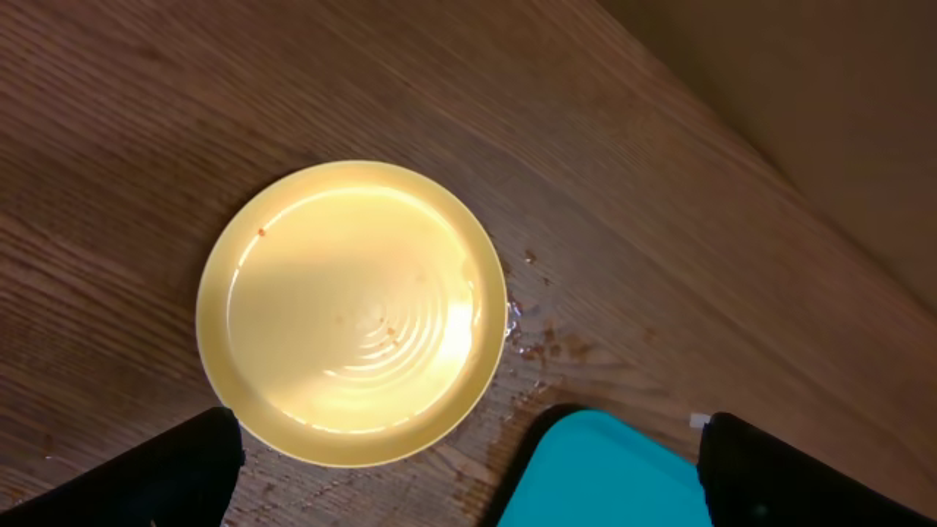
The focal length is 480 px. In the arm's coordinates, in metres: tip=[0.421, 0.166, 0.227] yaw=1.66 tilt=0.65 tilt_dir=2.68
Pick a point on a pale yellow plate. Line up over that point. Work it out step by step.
Pale yellow plate: pixel (352, 306)
Going straight down, the gripper lands at: (338, 345)
Offset right in the image ≈ 0.007 m
Offset up in the image ≈ 0.025 m
Image right, in the arm's axes = (cos(yaw), sin(yaw)) = (cos(1.66), sin(1.66)) = (-0.089, 0.996)
Image up, in the arm's axes = (-sin(yaw), cos(yaw)) = (-0.996, -0.089)
Move = offset right * image right + offset up * image up = 0.007 * (-0.089, 0.996) + 0.025 * (-0.996, -0.089) = (-0.026, 0.005) m
Target = tip + move = (0.421, 0.166) + (-0.026, 0.005) = (0.395, 0.171) m
Length of the move = sqrt((-0.026)^2 + 0.005^2) = 0.026 m
Already lined up (within 0.02 m)? 0.026 >= 0.02, so no
